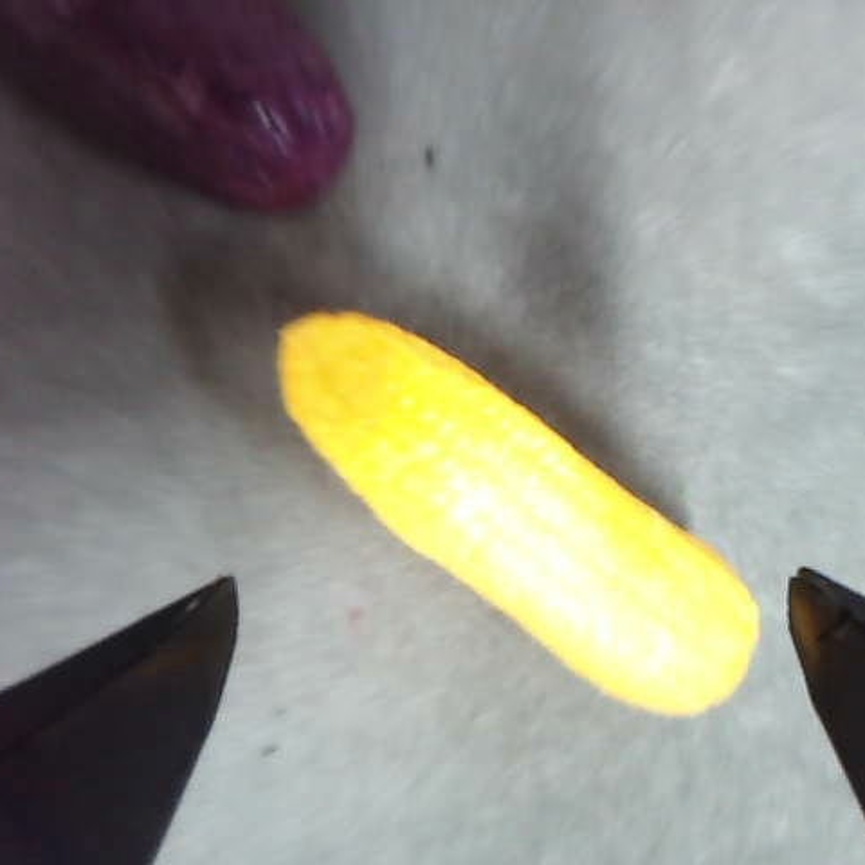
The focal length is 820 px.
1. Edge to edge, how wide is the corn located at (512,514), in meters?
0.038 meters
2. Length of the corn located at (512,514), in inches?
5.3 inches
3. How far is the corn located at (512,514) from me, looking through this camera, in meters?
0.167 meters
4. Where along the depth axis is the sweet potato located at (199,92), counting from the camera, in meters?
0.145 meters
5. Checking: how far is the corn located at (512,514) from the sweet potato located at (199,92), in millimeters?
97 millimeters
